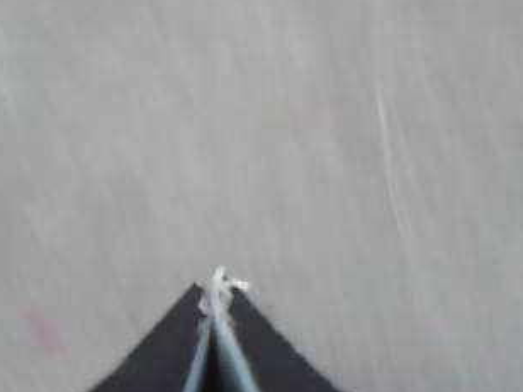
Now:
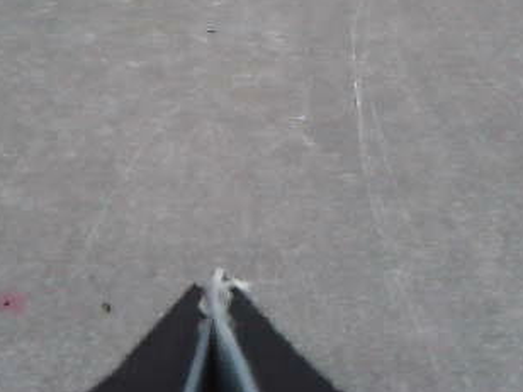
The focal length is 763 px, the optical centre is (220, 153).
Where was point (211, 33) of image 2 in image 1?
[234, 49]
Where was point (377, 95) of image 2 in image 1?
[400, 104]
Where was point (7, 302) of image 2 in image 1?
[33, 309]
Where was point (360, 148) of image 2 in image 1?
[383, 155]
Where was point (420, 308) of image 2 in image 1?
[444, 309]
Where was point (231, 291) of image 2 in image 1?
on the gripper
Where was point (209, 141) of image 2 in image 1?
[231, 152]
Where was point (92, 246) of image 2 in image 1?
[116, 255]
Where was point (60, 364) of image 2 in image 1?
[84, 367]
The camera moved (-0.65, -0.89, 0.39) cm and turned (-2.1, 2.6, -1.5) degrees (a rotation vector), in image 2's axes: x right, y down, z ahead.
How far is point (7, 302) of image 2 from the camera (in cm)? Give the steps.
In image 1: (33, 309)
Lens distortion: small
Corrected for the turn = (33, 309) rotated by (2.1, -2.6, 1.5) degrees = (-6, 276)
Parallax in y = 276 - 302 = -26 px
Pixels from centre = 276 - 153 = 123 px
Depth = (focal length × move down - pixels from centre × move ahead) / parallax = (763 × (-0.89) - 123 × 0.39) / (-26) = (-679.07 - 47.97) / (-26) = -727.04 / (-26) = 28.0 cm
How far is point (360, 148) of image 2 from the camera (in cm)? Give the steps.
In image 1: (383, 155)
Lens distortion: small
Corrected for the turn = (383, 155) rotated by (2.1, -2.6, 1.5) degrees = (347, 131)
Parallax in y = 131 - 148 = -17 px
Pixels from centre = 131 - 153 = -22 px
Depth = (focal length × move down - pixels from centre × move ahead) / parallax = (763 × (-0.89) - (-22) × 0.39) / (-17) = (-679.07 - (-8.58)) / (-17) = -670.49 / (-17) = 39.4 cm
